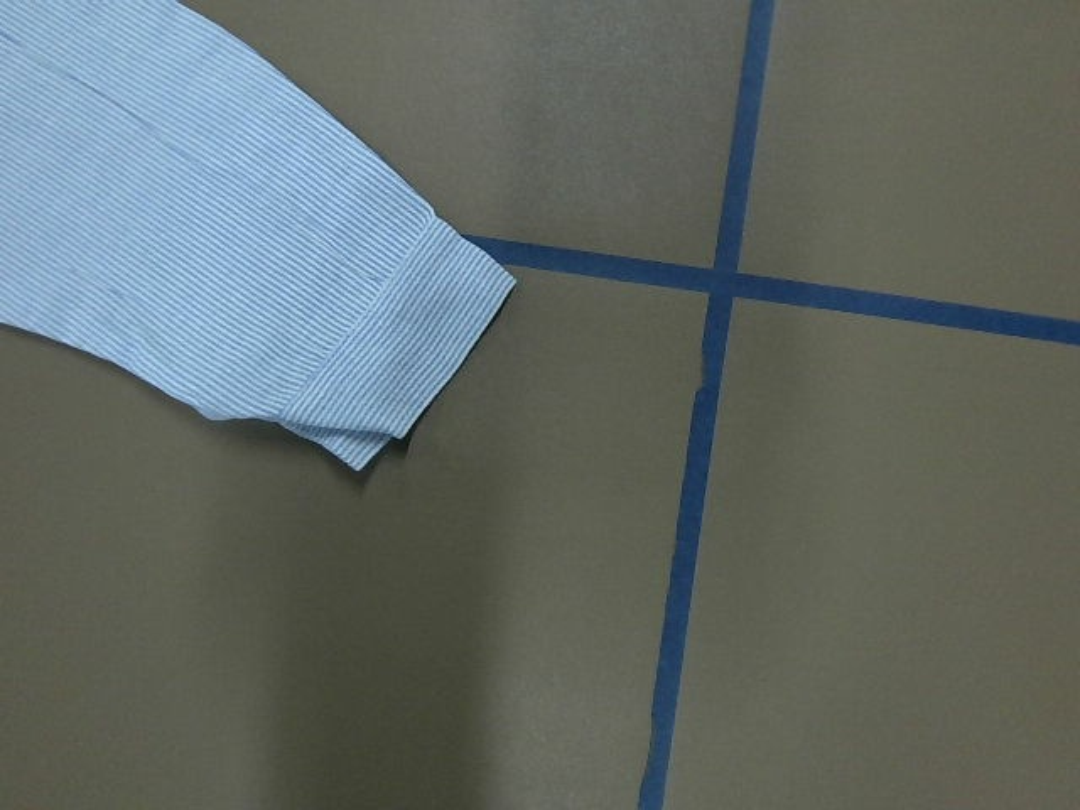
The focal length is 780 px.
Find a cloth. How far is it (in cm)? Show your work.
Pixel: (205, 235)
Edge pixels: (145, 380), (286, 78)
Size in the image = sqrt((286 - 145)^2 + (380 - 78)^2) = 333 px
Physical size ≈ 13.9 cm
Depth = focal length * physical size / size in the image = 780 * 13.9 / 333 = 32.6 cm
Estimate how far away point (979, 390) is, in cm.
32.3
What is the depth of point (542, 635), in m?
0.320
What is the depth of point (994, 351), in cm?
32.3
